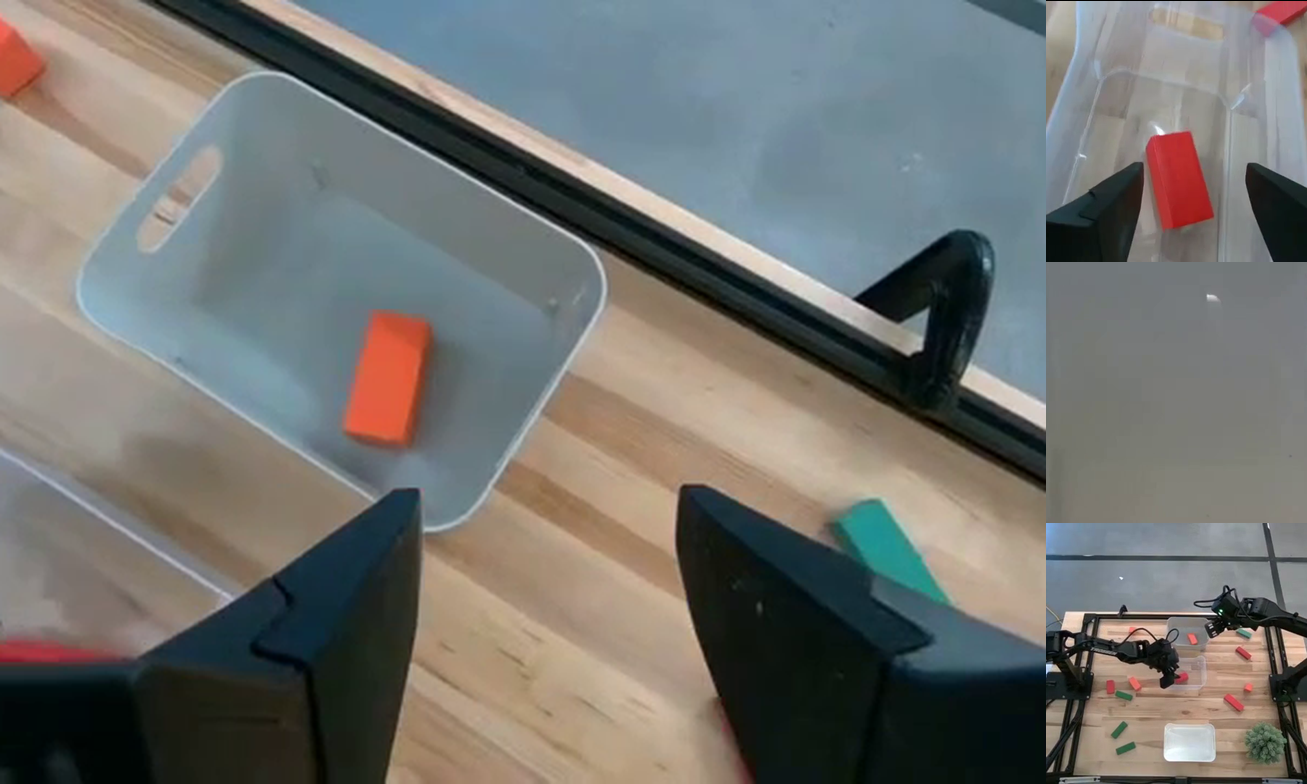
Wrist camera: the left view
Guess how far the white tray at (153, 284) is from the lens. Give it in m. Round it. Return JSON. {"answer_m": 0.33}
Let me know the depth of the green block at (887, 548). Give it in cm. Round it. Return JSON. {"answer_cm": 34}
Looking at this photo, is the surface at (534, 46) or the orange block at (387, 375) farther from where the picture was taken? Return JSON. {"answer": "surface at (534, 46)"}
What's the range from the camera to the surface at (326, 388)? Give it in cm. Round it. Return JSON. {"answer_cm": 36}
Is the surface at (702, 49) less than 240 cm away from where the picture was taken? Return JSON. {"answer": true}
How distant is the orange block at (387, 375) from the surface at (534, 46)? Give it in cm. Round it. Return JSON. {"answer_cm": 131}
